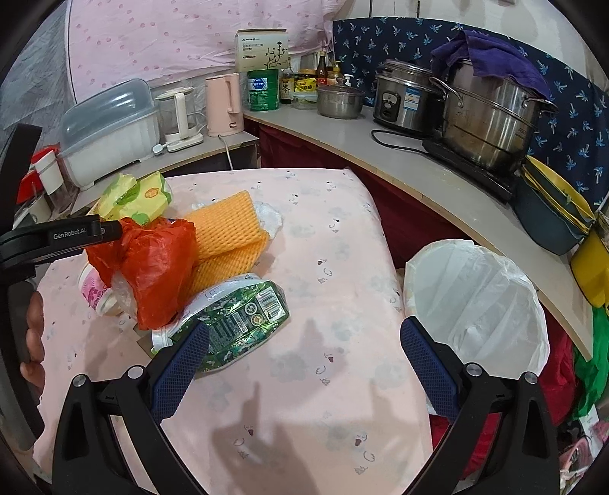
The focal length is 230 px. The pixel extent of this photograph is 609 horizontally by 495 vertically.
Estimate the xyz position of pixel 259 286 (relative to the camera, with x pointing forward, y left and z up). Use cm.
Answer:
(22.5, 4.5, -2.9)

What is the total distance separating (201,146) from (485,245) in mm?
854

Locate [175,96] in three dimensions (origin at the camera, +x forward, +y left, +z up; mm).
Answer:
(558, 431, 528)

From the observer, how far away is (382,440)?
6.16 inches

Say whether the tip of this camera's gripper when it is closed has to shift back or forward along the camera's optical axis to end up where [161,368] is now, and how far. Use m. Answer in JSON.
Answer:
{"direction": "back", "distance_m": 0.060}

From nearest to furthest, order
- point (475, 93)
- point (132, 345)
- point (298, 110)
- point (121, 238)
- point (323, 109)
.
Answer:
1. point (121, 238)
2. point (132, 345)
3. point (475, 93)
4. point (323, 109)
5. point (298, 110)

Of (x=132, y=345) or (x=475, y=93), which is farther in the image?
(x=475, y=93)

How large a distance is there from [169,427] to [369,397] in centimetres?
19.6

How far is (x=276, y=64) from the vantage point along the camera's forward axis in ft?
2.359

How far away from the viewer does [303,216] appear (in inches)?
14.80

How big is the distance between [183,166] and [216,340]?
0.646 metres

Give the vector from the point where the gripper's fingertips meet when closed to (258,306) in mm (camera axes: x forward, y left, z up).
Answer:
(95, 48, -13)

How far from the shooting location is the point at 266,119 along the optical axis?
0.728 meters

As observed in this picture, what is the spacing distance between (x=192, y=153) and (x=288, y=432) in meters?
0.792

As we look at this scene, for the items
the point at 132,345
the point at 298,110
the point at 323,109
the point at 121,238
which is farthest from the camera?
the point at 298,110

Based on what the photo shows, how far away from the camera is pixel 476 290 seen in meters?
0.342

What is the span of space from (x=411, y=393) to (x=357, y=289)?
13.7 cm

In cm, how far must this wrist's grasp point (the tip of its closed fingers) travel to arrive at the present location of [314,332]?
11.8

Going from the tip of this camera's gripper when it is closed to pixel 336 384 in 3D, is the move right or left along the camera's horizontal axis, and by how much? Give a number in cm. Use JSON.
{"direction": "right", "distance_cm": 2.7}

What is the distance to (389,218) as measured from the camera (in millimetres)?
586

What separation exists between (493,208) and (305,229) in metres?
0.423

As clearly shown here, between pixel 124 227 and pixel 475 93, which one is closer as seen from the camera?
pixel 124 227

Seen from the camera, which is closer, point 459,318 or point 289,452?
point 289,452

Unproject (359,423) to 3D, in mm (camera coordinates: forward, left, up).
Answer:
(170, -49, -152)

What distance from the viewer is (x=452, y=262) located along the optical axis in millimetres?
342

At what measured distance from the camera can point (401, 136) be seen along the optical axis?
2.168 ft

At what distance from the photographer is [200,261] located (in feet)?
0.745
